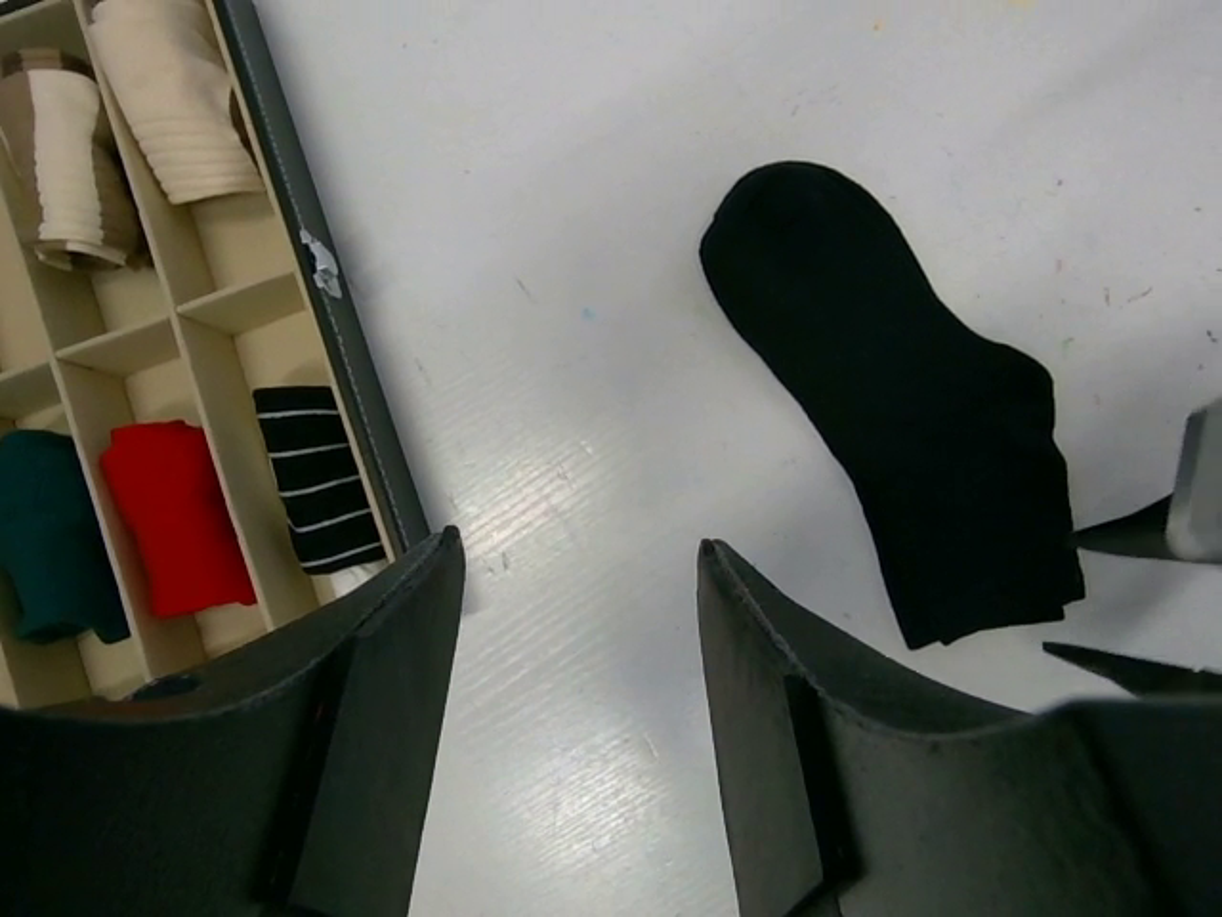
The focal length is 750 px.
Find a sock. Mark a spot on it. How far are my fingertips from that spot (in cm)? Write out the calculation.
Where the fingertips would meet: at (578, 552), depth: about 14.9 cm
Sock: at (936, 415), depth: about 35.6 cm
Ahead = object depth - fingertip depth = 35.6 - 14.9 = 20.7 cm
Right of the fingertips: about 16.3 cm
Down from the fingertips: about -4.1 cm
Distance = sqrt(ahead^2 + right^2 + down^2) = sqrt(20.7^2 + 16.3^2 + (-4.1)^2) = 26.7 cm
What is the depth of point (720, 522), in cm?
35.9
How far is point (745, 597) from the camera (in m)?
0.108
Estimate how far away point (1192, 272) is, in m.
0.359
